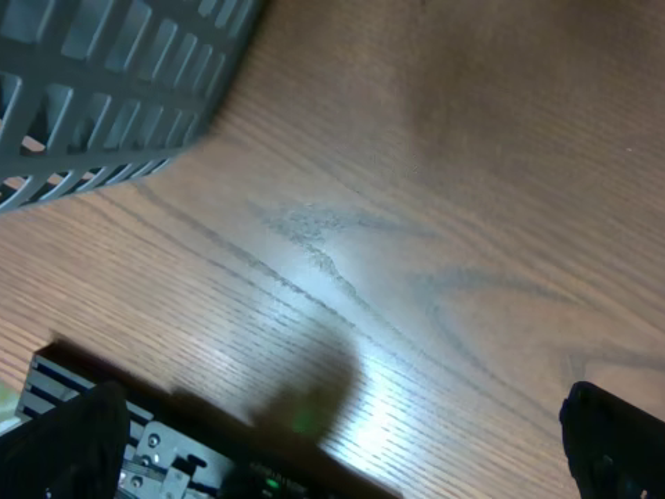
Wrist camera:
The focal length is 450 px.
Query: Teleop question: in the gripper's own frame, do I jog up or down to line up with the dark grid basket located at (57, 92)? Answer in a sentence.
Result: In the gripper's frame, the vertical direction toward the dark grid basket located at (57, 92) is up.
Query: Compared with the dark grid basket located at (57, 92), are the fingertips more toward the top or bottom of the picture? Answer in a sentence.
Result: The fingertips are closer to the bottom edge than the dark grid basket located at (57, 92).
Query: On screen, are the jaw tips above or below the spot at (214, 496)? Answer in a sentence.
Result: The jaw tips appear above the spot at (214, 496) in the frame.
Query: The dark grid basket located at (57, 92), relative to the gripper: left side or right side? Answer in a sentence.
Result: To bring the tool in line with the dark grid basket located at (57, 92), nudge it left.
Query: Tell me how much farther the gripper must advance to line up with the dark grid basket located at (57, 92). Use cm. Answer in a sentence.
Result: In the pointing direction, the distance still to close between the jaws and the dark grid basket located at (57, 92) is 9.1 centimeters.
